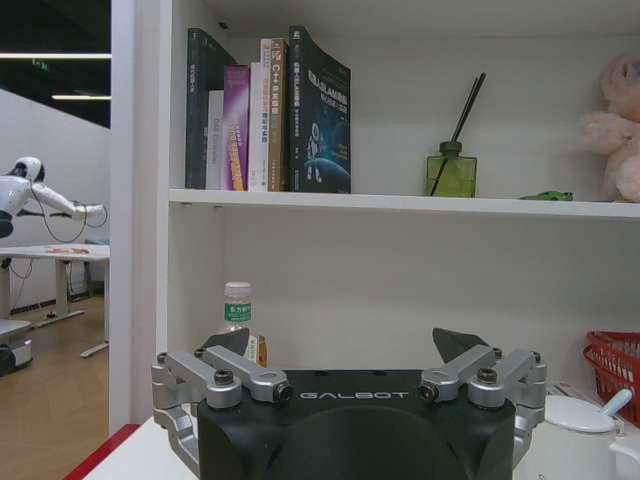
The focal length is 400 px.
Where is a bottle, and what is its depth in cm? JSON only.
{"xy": [450, 175], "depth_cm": 72.9}
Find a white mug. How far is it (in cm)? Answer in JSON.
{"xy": [574, 445], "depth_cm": 42.2}
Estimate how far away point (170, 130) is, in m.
0.580
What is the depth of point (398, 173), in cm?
77.4
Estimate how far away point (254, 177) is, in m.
0.625
